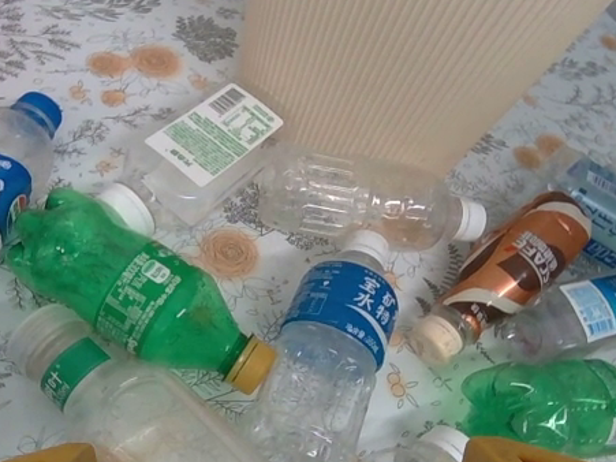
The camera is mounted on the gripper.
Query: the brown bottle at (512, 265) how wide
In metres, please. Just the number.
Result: 0.052
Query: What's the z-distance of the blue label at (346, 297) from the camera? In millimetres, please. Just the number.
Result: 306
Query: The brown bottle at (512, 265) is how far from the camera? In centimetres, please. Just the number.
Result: 36.4
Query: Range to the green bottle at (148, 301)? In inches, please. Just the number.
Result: 11.0
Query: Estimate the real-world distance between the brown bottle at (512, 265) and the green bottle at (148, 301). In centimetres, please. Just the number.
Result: 24.4
